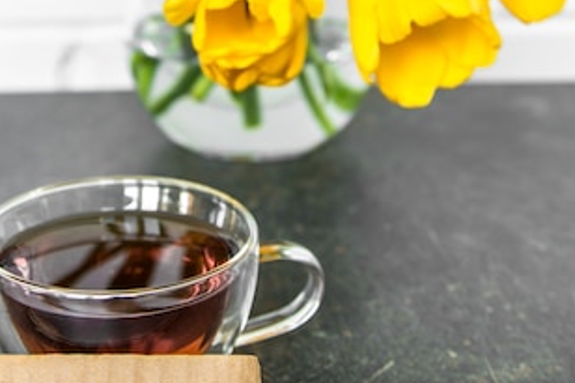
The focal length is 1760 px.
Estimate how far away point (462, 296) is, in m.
0.725
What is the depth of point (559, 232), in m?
0.793
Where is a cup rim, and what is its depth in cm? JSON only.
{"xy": [109, 290], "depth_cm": 59.5}
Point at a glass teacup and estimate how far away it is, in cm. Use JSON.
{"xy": [129, 269], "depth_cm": 61.3}
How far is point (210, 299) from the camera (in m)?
0.590
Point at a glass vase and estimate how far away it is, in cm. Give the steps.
Location: (247, 109)
Endpoints: (131, 60), (351, 116)
Size in the image = √((351 − 131)² + (116 − 60)²) = 227 px
True size ≈ 10.9 cm
Distance = focal length × true size / size in the image = 1760 × 10.9 / 227 = 84.5 cm
